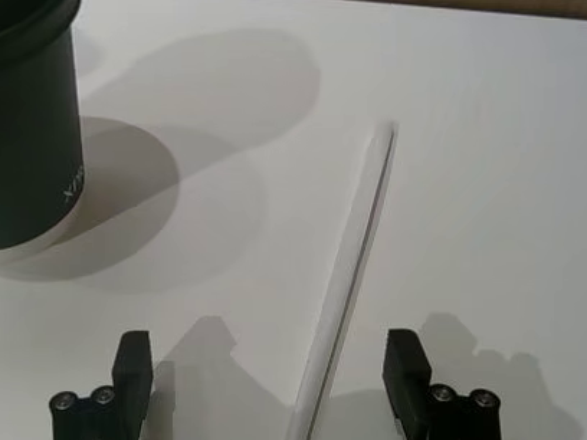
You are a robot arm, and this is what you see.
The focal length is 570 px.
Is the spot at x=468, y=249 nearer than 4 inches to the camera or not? no
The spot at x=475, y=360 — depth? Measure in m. 0.197 meters
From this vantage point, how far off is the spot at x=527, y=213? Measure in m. 0.248 meters
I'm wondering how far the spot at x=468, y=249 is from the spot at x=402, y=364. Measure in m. 0.088 meters
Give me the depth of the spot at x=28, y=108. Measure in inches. 6.2 inches
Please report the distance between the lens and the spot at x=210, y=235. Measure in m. 0.222 meters
